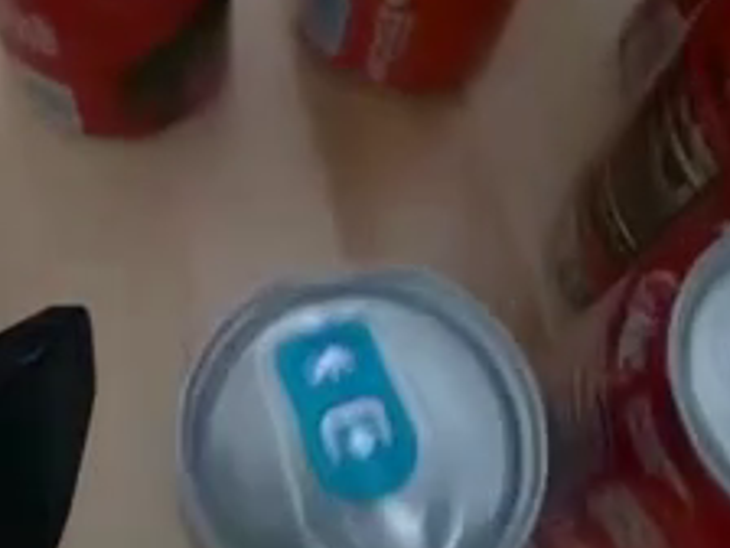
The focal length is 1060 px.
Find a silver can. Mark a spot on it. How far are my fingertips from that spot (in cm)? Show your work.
Where the fingertips would meet: at (437, 367), depth ≈ 11.0 cm
Silver can: at (366, 448), depth ≈ 14.6 cm
Ahead = object depth - fingertip depth = 14.6 - 11.0 = 3.6 cm
Right of the fingertips ≈ -0.6 cm
Down from the fingertips ≈ 1.8 cm
Straight-line distance = √(ahead² + right² + down²) = √(3.6² + (-0.6)² + 1.8²) = 4.1 cm
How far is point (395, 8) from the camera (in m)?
0.275
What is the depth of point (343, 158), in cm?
31.1
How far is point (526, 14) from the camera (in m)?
0.338
